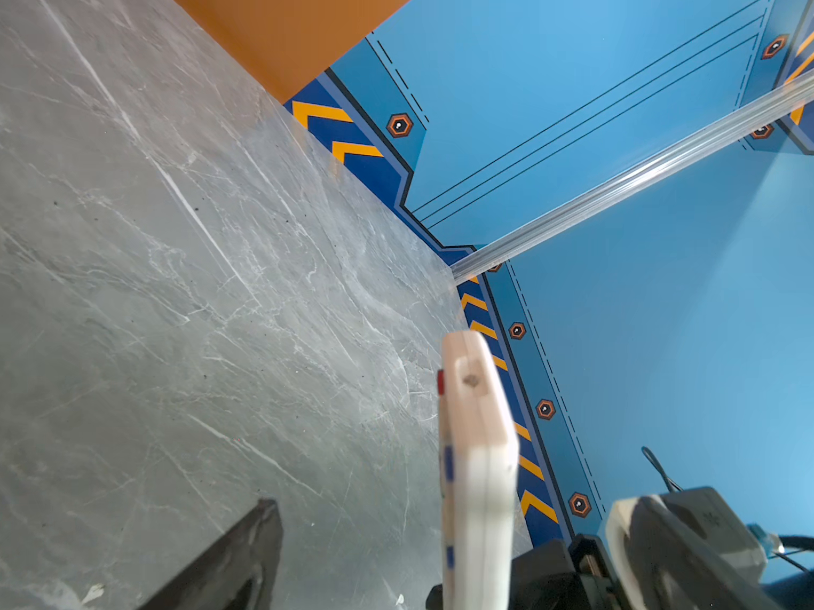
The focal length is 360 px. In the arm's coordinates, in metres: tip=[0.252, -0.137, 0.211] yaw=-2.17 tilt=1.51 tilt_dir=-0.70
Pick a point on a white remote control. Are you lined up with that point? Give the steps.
White remote control: pixel (477, 425)
Spot straight below the gripper: (455, 521)
Error right in the image ≈ -0.024 m, after correcting for the viewing angle (in raw pixels, the point is right of the landing spot)
Error up in the image ≈ 0.003 m
Image right, in the arm's axes = (cos(yaw), sin(yaw)) = (cos(-2.17), sin(-2.17)) = (-0.564, -0.826)
Image up, in the arm's axes = (-sin(yaw), cos(yaw)) = (0.826, -0.564)
Move = error right × image right + error up × image up = -0.024 × (-0.564, -0.826) + 0.003 × (0.826, -0.564) = (0.016, 0.018) m
Target = tip + move = (0.252, -0.137) + (0.016, 0.018) = (0.268, -0.119) m
Distance to move = √(0.016² + 0.018²) = 0.024 m
Lined up (within 0.02 m)? 0.024 ≥ 0.02, so no
